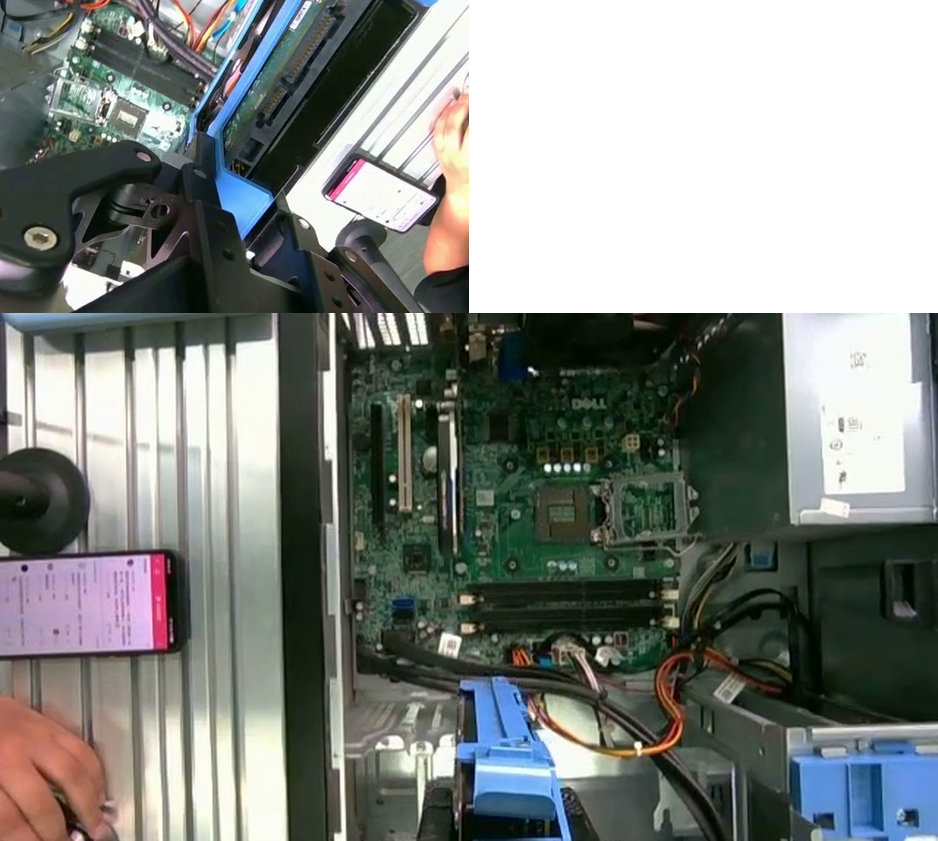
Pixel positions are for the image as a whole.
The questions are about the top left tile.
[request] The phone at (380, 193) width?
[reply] I'd estimate 75mm.
